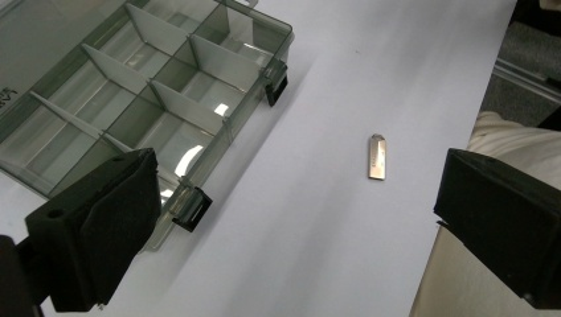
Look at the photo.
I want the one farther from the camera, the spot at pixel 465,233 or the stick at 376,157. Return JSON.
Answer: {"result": "stick at 376,157"}
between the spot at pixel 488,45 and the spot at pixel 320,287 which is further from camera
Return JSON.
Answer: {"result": "spot at pixel 488,45"}
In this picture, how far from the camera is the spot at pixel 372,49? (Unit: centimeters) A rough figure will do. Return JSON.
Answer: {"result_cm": 28}
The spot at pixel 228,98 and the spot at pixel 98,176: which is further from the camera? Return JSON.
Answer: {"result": "spot at pixel 228,98"}
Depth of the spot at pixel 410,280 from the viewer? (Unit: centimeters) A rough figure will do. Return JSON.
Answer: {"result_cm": 20}
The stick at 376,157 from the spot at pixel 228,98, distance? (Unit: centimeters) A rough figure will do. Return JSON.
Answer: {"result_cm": 13}
